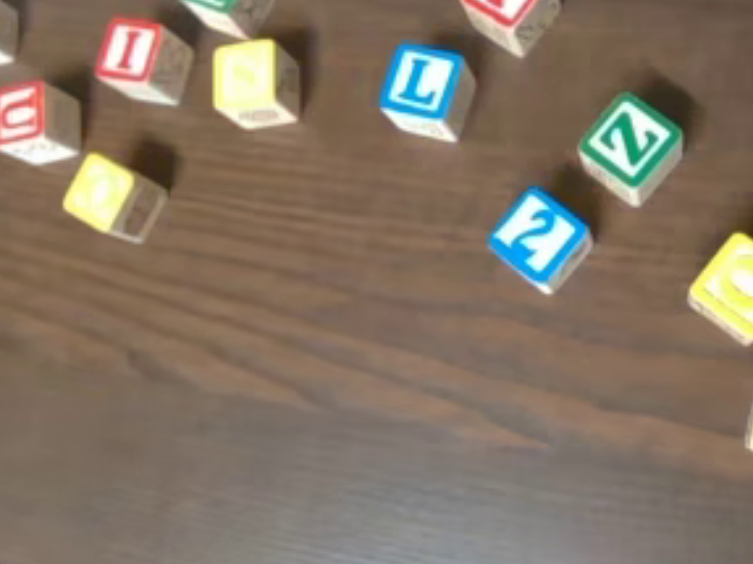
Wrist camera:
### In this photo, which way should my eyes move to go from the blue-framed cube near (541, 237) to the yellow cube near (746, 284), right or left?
right

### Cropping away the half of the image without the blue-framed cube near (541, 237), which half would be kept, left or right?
right

